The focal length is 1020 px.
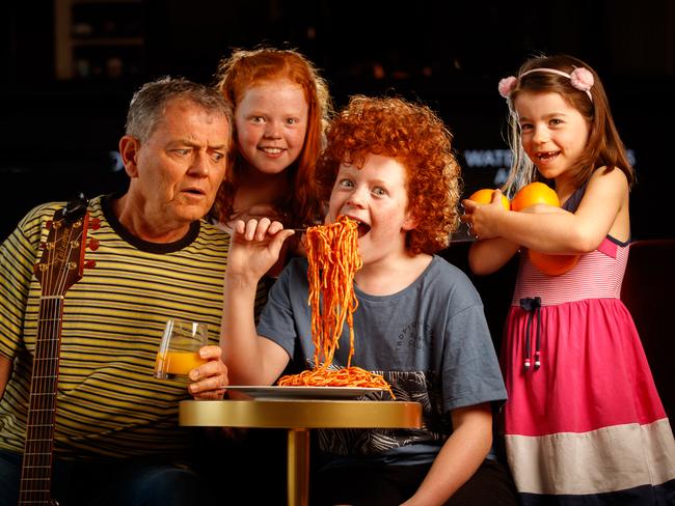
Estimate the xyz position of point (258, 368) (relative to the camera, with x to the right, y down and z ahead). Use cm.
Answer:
(-20, 28, 252)

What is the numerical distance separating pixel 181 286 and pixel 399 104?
769mm

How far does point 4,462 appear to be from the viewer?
2.62 meters

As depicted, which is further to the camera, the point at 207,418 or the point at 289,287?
the point at 289,287

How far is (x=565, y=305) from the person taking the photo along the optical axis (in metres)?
2.76

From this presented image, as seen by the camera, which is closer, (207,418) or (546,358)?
(207,418)

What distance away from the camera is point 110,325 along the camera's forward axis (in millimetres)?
2699

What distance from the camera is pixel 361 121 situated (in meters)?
2.67

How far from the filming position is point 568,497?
263cm

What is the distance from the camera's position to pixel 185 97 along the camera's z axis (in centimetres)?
279

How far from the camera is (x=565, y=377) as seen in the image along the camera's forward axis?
269 cm

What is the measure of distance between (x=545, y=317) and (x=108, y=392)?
1.18 metres

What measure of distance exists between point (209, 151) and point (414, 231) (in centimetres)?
60

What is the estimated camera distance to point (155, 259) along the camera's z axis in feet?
9.04

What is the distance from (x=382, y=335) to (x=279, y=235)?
0.38 m

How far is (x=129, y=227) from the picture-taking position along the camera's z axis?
2.81m

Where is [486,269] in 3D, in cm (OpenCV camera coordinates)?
(42, 5, 288)

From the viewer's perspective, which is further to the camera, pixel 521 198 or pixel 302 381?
pixel 521 198

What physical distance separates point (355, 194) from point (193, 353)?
0.58 metres

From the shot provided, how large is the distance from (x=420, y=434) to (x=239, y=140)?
1333 millimetres

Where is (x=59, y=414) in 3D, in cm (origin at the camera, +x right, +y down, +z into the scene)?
(-72, 42, 267)
